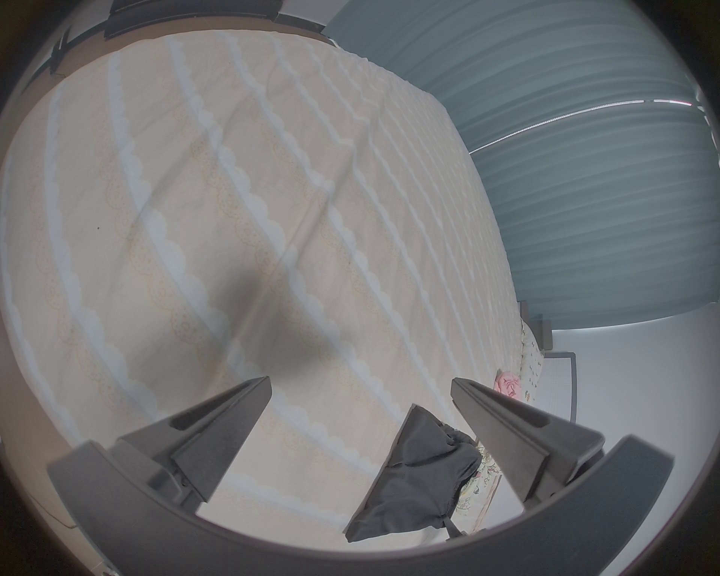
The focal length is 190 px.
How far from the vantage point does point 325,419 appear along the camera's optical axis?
0.530 feet

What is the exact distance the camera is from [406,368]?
244 millimetres

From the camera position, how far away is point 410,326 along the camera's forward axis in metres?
0.257

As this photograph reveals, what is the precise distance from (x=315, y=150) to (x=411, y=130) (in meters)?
0.336

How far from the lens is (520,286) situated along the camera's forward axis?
138.9 cm

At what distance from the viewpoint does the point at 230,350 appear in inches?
4.77

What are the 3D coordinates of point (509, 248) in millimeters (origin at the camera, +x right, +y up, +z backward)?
(1181, 307, -1276)

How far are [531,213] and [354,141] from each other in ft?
4.867

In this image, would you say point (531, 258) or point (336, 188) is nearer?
point (336, 188)

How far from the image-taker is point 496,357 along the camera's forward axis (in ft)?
1.891

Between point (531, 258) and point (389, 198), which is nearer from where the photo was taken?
point (389, 198)

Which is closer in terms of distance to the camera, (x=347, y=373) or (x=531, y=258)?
(x=347, y=373)

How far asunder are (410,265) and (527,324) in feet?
5.786

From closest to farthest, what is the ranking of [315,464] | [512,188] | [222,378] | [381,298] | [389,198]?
[222,378], [315,464], [381,298], [389,198], [512,188]

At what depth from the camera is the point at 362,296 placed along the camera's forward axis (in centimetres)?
20.9

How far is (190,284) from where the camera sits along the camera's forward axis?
0.108m

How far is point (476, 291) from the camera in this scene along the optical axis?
0.474 metres

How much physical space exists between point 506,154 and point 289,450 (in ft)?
5.332

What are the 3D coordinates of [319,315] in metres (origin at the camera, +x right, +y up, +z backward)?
(-0.035, -0.025, -0.173)

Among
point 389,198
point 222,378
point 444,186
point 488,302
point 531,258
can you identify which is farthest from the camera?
point 531,258

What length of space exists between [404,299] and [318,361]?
5.59 inches

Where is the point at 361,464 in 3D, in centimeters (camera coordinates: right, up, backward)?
(0.3, -20.5, -17.8)

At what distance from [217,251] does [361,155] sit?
0.728ft
